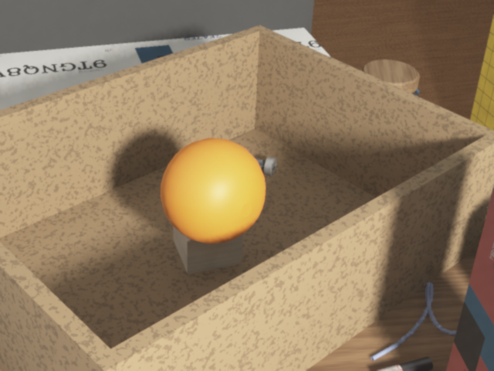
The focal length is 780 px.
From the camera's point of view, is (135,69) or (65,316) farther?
(135,69)

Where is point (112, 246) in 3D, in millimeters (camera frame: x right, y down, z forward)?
(-121, 54, 701)

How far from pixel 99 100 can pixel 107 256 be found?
0.470 ft

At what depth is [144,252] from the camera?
27.37 inches

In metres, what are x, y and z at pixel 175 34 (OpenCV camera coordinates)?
(-0.099, -0.210, 1.089)

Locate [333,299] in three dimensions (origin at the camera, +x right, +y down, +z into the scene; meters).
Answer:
(0.063, 0.083, 0.571)

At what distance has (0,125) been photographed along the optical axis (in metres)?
0.653

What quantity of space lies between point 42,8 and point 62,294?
0.501 m

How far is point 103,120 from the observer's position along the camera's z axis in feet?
2.385

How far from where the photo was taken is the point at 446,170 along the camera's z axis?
23.93 inches

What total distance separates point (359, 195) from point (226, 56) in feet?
0.645

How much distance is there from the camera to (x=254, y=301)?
49.8 centimetres

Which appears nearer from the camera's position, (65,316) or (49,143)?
(65,316)

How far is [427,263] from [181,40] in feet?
1.843

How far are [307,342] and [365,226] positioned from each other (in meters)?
0.095

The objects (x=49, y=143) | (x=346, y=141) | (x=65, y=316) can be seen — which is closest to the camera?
(x=65, y=316)

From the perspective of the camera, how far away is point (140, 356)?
0.441 meters

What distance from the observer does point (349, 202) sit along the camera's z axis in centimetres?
77.2

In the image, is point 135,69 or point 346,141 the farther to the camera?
point 346,141

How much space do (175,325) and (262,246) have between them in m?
0.260

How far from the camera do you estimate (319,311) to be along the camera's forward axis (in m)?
0.564

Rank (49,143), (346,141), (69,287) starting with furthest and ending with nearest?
(346,141), (49,143), (69,287)

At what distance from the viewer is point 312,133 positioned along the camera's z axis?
2.676 ft
